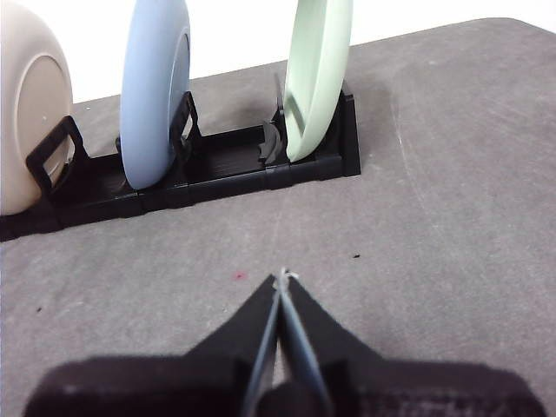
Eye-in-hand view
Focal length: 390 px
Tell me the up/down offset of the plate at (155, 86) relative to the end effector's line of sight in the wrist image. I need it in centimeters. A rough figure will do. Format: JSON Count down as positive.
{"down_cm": -5}
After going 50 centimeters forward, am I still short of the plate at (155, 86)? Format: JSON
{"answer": false}
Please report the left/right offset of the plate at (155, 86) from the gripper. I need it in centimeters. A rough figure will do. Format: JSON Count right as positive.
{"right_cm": -10}
